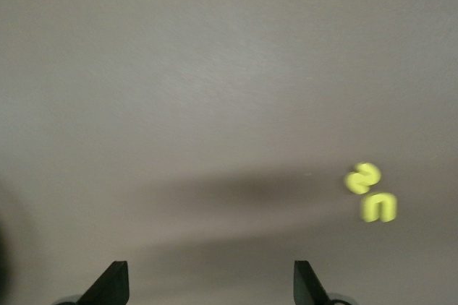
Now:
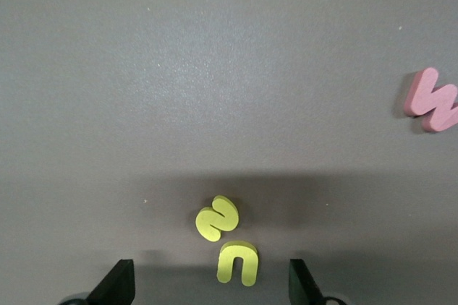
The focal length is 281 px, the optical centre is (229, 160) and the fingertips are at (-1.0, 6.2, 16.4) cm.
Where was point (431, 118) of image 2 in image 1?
out of view
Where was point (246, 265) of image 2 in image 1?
[387, 206]
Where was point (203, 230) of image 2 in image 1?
[352, 187]
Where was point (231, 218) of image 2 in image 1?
[374, 176]
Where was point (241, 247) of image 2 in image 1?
[382, 194]
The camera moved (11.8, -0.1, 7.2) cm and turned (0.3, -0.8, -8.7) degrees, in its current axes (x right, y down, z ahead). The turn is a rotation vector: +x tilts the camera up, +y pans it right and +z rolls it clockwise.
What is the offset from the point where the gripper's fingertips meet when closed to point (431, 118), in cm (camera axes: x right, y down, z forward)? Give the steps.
Match in image 1: out of view, so can't triangulate
Depth ≈ 14.9 cm
Right of the camera = (x − centre x) × depth / focal length = (431 − 229) × 14.9 / 281 = 10.7 cm
Down from the camera = (y − centre y) × depth / focal length = (118 − 160) × 14.9 / 281 = -2.2 cm
From the fingertips = (right, down, depth) − fingertips = (10.7, -2.2, 14.9) − (-1.0, 6.2, 16.4) = (11.7, -8.4, -1.5) cm
Is that point where the fingertips would close? no
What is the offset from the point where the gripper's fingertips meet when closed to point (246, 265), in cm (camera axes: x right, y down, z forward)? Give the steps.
Match in image 1: (387, 206)
Lens distortion: small
Without the rotation = (387, 206) rotated by (-0.3, 0.8, 8.7) degrees = (383, 232)
Disparity in x = 383 − 246 = 137 px
Pixels from centre = 383 − 229 = 154 px
Depth = (focal length × move right − pixels from centre × move ahead) / disparity = (281 × 11.8 − 154 × 7.2) / 137 = (3315.8 − 1108.8) / 137 = 2207 / 137 = 16.1 cm
Right of the camera = (x − centre x) × depth / focal length = (246 − 229) × 16.1 / 281 = 1.0 cm
Down from the camera = (y − centre y) × depth / focal length = (265 − 160) × 16.1 / 281 = 6.0 cm
From the fingertips = (right, down, depth) − fingertips = (1.0, 6.0, 16.1) − (-1.0, 6.2, 16.4) = (2.0, -0.2, -0.3) cm
Is that point where the fingertips would close? maybe
